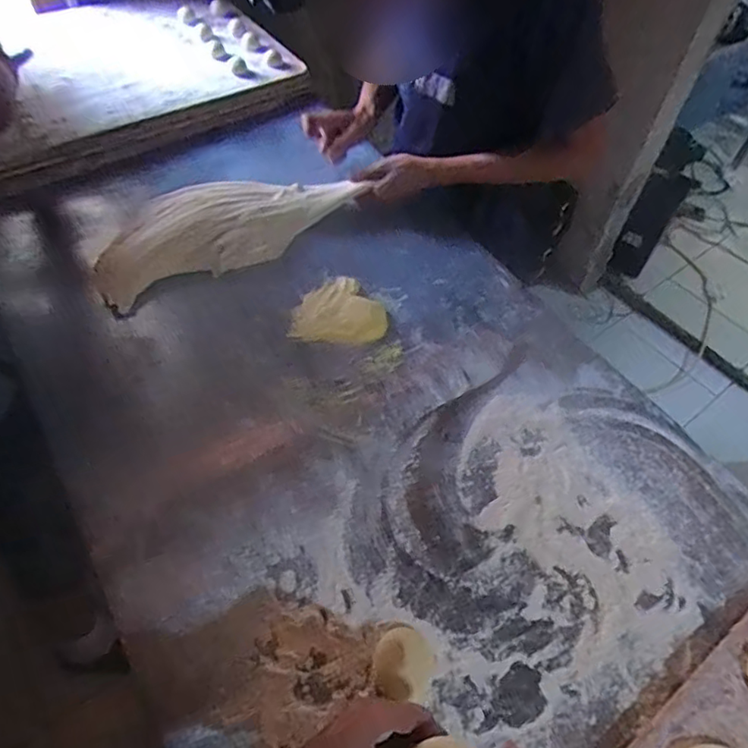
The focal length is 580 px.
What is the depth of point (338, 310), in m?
0.762
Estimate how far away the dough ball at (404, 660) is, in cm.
52.6
